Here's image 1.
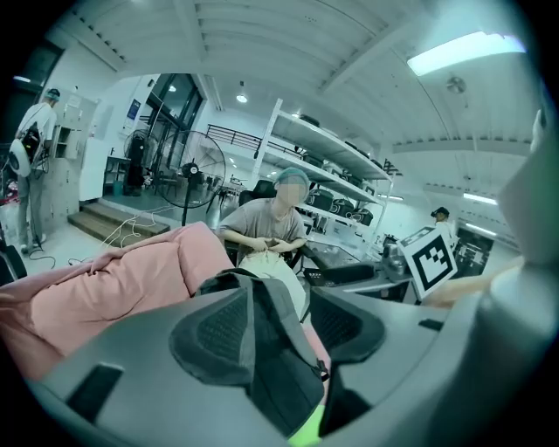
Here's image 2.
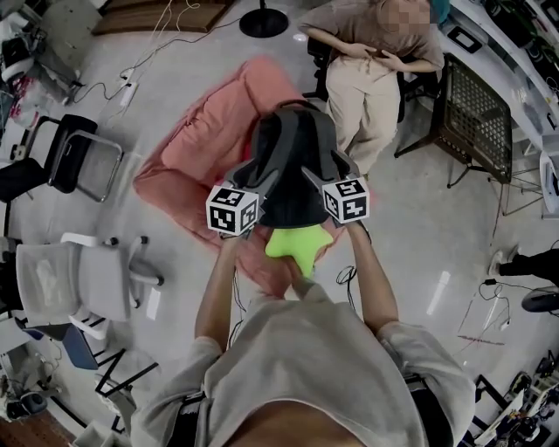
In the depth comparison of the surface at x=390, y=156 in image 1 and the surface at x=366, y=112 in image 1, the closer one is the surface at x=366, y=112 in image 1.
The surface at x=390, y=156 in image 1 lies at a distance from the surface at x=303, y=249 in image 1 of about 120.4in.
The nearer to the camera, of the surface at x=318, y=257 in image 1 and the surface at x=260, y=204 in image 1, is the surface at x=260, y=204 in image 1.
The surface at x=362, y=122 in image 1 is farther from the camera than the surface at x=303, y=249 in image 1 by 28.1in.
